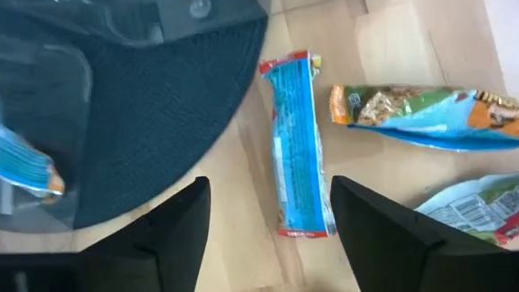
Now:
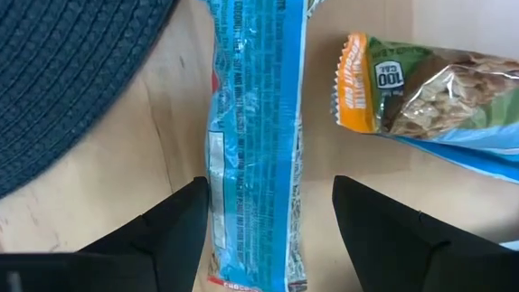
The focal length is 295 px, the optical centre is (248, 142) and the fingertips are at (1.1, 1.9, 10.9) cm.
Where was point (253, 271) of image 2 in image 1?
[306, 218]
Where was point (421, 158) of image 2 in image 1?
[387, 144]
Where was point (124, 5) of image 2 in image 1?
[225, 85]
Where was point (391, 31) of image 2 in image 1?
[355, 81]
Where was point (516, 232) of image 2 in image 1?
[456, 180]
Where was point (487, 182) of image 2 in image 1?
[430, 153]
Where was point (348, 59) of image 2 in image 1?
[335, 95]
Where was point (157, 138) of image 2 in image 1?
[244, 151]
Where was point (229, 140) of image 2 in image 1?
[283, 140]
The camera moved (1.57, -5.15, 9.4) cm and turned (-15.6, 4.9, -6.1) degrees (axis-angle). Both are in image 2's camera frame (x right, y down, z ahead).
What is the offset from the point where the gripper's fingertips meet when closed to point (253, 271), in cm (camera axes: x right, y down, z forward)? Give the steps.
In image 1: (306, 218)
Lens distortion: small
Corrected for the turn = (306, 218) rotated by (15.6, -4.9, 6.1) degrees = (275, 140)
Disparity in y = 140 - 271 = -131 px
Pixels from centre = 140 - 142 = -2 px
Depth = (focal length * move down - pixels from centre * move ahead) / disparity = (295 * (-5.15) - (-2) * 9.4) / (-131) = (-1519.25 - (-18.8)) / (-131) = -1500.45 / (-131) = 11.5 cm
Right of the camera = (x - centre x) * depth / focal length = (253 - 248) * 11.5 / 295 = 0.2 cm
Down from the camera = (y - centre y) * depth / focal length = (271 - 142) * 11.5 / 295 = 5.0 cm
Offset = (right, down, depth) - fingertips = (0.2, 5.0, 11.5) - (1.1, 1.9, 10.9) = (-0.9, 3.1, 0.6) cm
Between the fingers? no
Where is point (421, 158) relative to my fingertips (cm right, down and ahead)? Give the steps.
In image 1: (387, 144)
Lens distortion: small
Corrected for the turn = (387, 144) rotated by (15.6, -4.9, 6.1) degrees = (364, 77)
Disparity in y = 77 - 158 = -81 px
Pixels from centre = 77 - 142 = -65 px
Depth = (focal length * move down - pixels from centre * move ahead) / disparity = (295 * (-5.15) - (-65) * 9.4) / (-81) = (-1519.25 - (-611)) / (-81) = -908.25 / (-81) = 11.2 cm
Right of the camera = (x - centre x) * depth / focal length = (421 - 248) * 11.2 / 295 = 6.6 cm
Down from the camera = (y - centre y) * depth / focal length = (158 - 142) * 11.2 / 295 = 0.6 cm
Offset = (right, down, depth) - fingertips = (6.6, 0.6, 11.2) - (1.1, 1.9, 10.9) = (5.5, -1.3, 0.3) cm
Between the fingers? no
